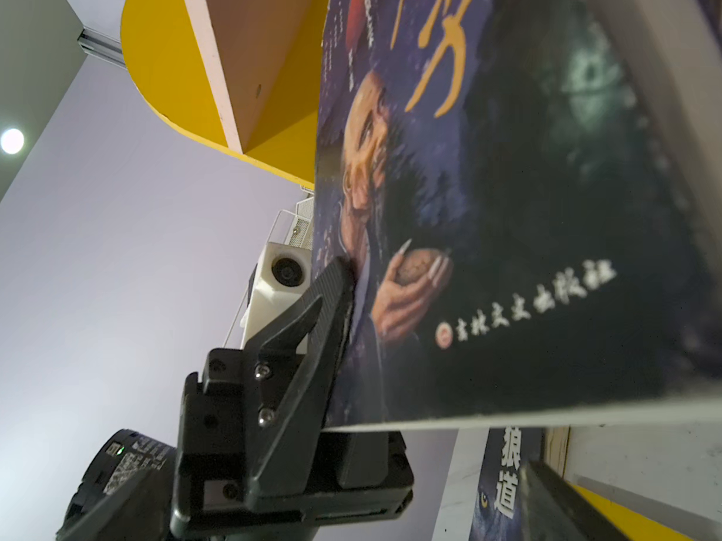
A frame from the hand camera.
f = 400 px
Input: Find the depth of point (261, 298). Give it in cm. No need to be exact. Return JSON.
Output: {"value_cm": 23}
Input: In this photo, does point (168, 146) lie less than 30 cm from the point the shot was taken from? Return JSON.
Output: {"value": false}
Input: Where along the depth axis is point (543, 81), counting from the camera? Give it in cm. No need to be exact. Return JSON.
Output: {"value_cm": 6}
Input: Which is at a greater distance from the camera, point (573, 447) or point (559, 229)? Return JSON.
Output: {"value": "point (573, 447)"}
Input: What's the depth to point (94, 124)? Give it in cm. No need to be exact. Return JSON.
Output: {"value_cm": 74}
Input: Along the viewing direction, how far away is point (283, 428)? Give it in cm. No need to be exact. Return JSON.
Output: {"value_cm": 14}
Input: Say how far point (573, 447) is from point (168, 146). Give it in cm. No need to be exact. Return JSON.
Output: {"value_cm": 80}
